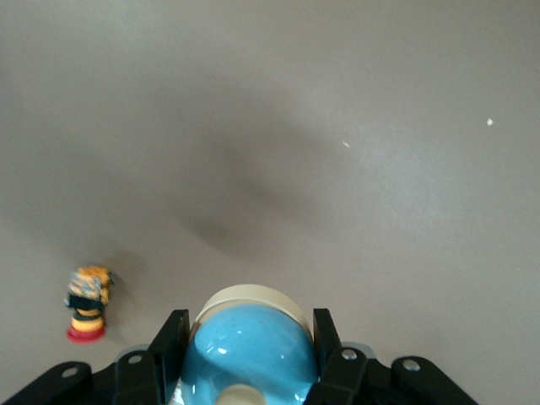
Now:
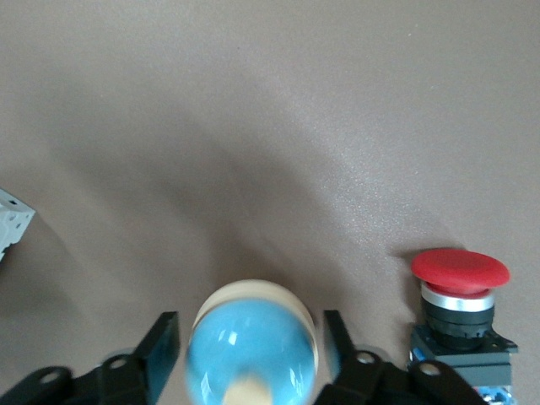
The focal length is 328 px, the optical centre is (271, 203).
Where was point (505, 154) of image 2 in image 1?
[434, 325]
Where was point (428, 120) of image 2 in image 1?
[393, 316]
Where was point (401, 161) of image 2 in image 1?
[384, 335]
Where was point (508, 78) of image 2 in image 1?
[428, 292]
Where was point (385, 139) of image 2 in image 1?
[375, 327]
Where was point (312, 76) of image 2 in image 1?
[335, 305]
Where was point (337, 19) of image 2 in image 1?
[342, 280]
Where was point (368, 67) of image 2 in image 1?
[360, 298]
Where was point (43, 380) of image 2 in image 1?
on the gripper
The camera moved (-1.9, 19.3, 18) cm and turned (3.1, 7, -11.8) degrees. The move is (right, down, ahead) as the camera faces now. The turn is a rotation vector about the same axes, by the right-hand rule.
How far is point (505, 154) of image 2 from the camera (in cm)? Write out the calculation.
Same point in image 1: (434, 325)
Lens distortion: small
With the camera's turn undone = (434, 325) rotated by (-3.1, -7, 11.8) degrees = (361, 366)
Disparity in y = 366 - 154 = 212 px
Pixels from centre = 366 - 203 = 163 px
Depth = (focal length · move down - pixels from centre · move ahead) / disparity = (328 · 19.3 - 163 · 18) / 212 = (6330.4 - 2934) / 212 = 3396.4 / 212 = 16.0 cm
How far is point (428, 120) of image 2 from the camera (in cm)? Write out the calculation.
Same point in image 1: (393, 316)
Lens distortion: small
With the camera's turn undone = (393, 316) rotated by (-3.1, -7, 11.8) degrees = (325, 351)
Disparity in y = 351 - 120 = 231 px
Pixels from centre = 351 - 203 = 148 px
Depth = (focal length · move down - pixels from centre · move ahead) / disparity = (328 · 19.3 - 148 · 18) / 231 = (6330.4 - 2664) / 231 = 3666.4 / 231 = 15.9 cm
